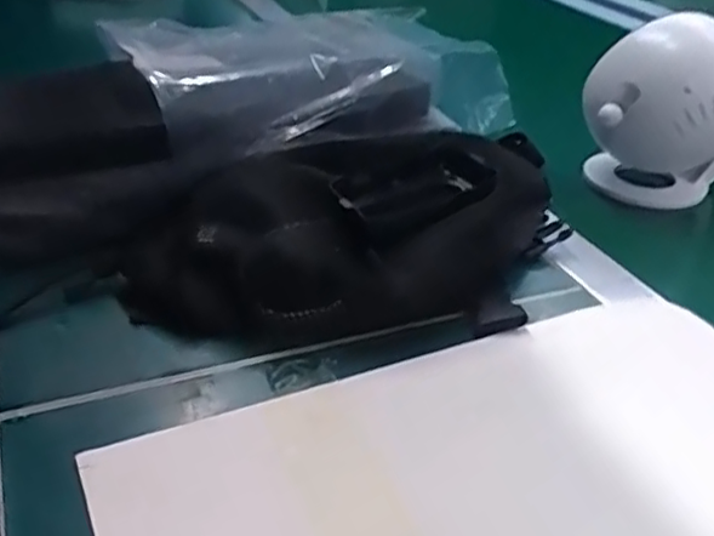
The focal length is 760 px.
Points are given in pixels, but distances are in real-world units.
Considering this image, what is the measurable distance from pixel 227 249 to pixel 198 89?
0.101 meters

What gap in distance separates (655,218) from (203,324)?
22.02 inches

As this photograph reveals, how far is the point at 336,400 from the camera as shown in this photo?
0.392 m

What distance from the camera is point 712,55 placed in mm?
538

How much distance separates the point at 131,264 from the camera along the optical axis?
0.471m

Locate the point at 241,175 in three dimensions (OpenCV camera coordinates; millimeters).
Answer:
(-73, -59, 483)

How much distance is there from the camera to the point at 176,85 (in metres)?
0.459

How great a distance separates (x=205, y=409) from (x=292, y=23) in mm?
349

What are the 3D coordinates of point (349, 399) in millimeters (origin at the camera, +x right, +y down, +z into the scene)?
(-4, 68, 394)

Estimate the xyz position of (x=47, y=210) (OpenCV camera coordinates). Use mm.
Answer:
(-191, -36, 463)

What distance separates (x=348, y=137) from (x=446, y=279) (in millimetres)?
130

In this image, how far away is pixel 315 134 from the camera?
51.1 centimetres

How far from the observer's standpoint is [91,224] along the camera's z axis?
478 mm

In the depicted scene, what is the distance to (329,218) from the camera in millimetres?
448

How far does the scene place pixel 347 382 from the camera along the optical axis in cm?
40.0

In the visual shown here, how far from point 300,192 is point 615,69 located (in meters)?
0.263

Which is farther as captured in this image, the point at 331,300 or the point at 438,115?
the point at 438,115

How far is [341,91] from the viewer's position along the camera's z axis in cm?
50.6

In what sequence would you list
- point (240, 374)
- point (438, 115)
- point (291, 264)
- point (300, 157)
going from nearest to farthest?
point (240, 374) → point (291, 264) → point (300, 157) → point (438, 115)

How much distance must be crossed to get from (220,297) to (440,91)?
228 millimetres

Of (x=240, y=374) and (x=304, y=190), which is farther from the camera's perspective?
(x=304, y=190)

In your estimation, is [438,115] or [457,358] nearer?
[457,358]

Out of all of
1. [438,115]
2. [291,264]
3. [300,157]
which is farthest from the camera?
[438,115]
